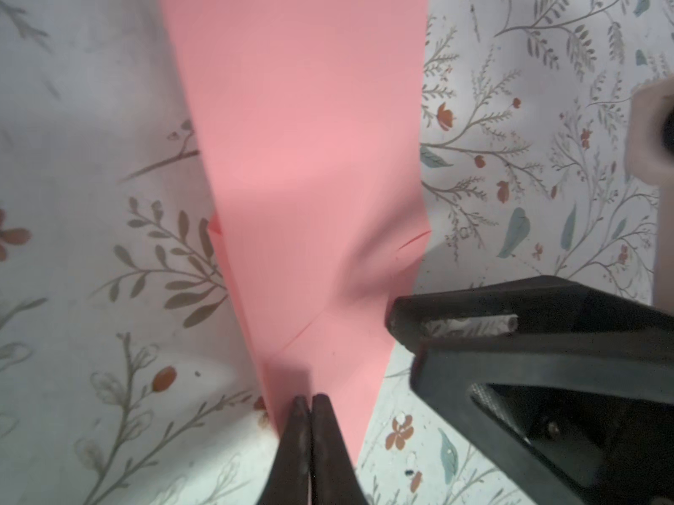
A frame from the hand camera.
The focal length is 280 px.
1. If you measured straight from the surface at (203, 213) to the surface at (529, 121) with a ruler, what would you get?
I'd say 18.6 centimeters.
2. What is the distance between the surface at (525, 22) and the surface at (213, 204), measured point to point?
approx 19.4 centimeters
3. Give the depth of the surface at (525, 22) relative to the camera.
Close to 16.5 centimeters.
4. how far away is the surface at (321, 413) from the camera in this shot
8.2 centimeters from the camera.
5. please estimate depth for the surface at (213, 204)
Roughly 8.8 centimeters from the viewpoint.
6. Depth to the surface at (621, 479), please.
Roughly 8.5 centimeters from the viewpoint.
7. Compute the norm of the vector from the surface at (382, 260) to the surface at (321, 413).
It's about 6.1 centimeters.
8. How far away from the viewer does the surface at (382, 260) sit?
12.1 centimeters, roughly.
